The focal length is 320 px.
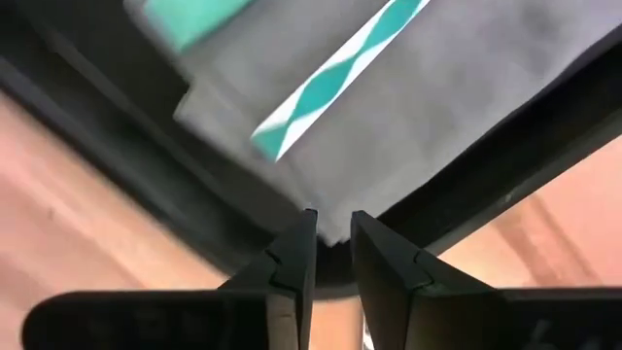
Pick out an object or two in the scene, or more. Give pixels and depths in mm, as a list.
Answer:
- teal-and-white handle [340,78]: 117 mm

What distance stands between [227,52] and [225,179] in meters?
0.057

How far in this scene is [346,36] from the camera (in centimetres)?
12.2

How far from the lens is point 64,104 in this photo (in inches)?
4.77

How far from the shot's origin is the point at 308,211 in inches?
4.13

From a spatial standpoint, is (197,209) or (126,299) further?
(197,209)

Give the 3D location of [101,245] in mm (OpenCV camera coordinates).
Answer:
(-114, 39, 174)

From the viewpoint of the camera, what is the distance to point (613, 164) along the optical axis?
146 millimetres

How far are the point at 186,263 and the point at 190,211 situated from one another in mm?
54

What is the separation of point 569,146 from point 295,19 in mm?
118

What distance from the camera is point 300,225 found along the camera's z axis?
0.302 ft

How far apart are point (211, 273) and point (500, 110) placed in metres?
0.166

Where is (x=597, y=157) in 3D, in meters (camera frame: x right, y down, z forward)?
(0.134, -0.008, 0.145)

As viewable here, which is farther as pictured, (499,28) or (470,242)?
(470,242)

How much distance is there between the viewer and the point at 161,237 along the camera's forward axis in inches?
6.77

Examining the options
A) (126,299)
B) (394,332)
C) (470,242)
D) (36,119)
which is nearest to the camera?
(126,299)

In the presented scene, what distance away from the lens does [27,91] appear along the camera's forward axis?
0.382ft

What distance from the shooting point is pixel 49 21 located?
0.409ft
